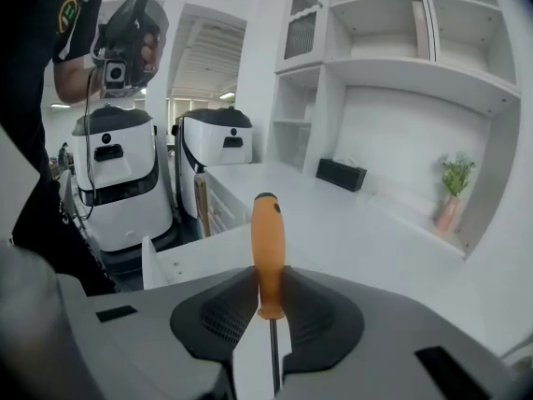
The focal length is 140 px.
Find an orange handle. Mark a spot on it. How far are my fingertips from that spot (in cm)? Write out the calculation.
Where the fingertips would meet: at (267, 263), depth ≈ 10.7 cm
Orange handle: at (267, 219), depth ≈ 10.8 cm
Forward = object depth - fingertip depth = 10.8 - 10.7 = 0.1 cm
Right of the fingertips ≈ 0.1 cm
Down from the fingertips ≈ -3.6 cm
Total distance = √(forward² + right² + down²) = √(0.1² + 0.1² + (-3.6)²) = 3.6 cm
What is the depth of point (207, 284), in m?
0.071
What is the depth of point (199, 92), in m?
3.991
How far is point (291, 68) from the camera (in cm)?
54.3
